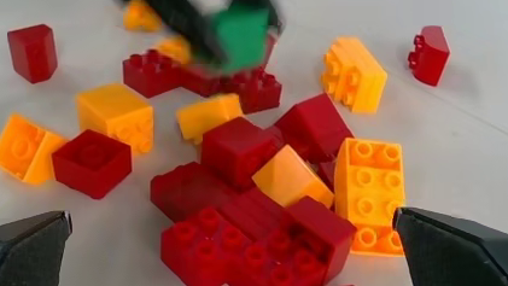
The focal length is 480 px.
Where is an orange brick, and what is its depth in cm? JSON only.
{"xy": [24, 147], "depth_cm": 26.6}
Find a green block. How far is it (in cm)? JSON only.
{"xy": [239, 27], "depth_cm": 27.5}
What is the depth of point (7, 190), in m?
0.264
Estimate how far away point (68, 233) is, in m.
0.100
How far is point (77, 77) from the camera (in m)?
0.363
